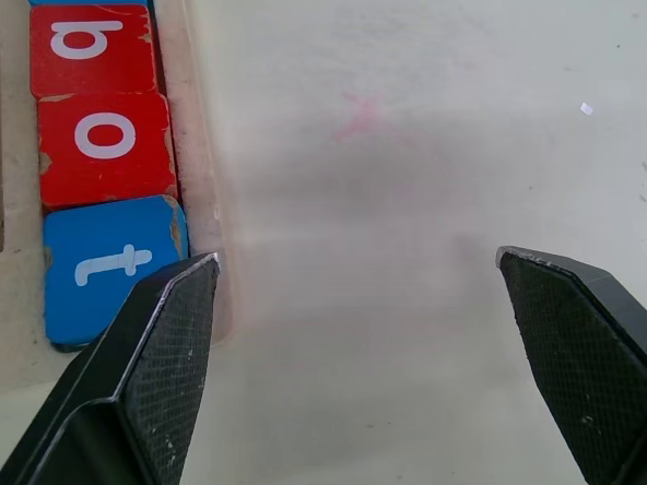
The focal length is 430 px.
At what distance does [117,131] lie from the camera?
10.9 centimetres

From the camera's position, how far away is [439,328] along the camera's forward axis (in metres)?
0.118

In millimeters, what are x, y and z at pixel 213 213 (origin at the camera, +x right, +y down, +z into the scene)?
(-28, -8, 111)

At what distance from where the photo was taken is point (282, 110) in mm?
134

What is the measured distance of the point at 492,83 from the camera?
156 millimetres

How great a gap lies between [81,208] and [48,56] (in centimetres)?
4.6

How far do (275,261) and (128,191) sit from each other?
0.135ft

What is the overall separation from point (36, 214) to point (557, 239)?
0.489 ft

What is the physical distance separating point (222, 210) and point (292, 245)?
0.022 metres

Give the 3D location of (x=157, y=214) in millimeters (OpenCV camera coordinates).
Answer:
(-40, -7, 104)

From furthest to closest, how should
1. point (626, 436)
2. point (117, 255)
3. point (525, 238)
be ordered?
1. point (525, 238)
2. point (117, 255)
3. point (626, 436)

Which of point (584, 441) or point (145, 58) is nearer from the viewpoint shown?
point (584, 441)

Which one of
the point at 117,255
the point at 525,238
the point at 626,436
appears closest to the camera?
the point at 626,436

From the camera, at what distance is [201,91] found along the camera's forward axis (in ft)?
0.413

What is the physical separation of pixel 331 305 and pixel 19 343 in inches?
2.88

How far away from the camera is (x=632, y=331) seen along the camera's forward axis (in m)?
0.063

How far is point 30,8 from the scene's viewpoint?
0.389 ft

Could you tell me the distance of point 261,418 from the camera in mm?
103

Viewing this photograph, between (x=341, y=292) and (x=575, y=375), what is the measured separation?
0.060 m

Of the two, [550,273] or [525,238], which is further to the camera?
[525,238]

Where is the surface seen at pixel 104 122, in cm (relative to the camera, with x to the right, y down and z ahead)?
(-5.6, -3.1, 10.9)

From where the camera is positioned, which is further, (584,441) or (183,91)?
(183,91)

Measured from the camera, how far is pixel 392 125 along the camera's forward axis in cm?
14.1
